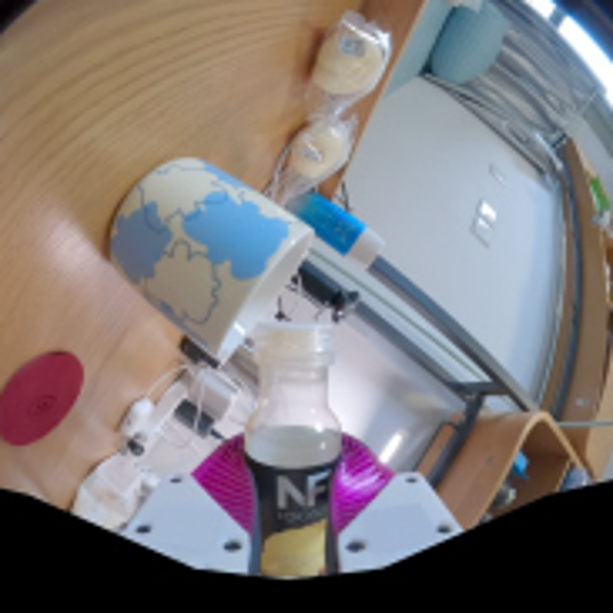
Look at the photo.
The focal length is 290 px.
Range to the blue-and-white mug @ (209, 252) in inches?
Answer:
Around 4.3in
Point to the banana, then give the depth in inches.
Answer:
I don't see the banana anywhere in the frame.
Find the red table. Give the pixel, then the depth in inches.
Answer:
This image doesn't seem to have a red table in it.
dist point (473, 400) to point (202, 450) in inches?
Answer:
Around 21.9in
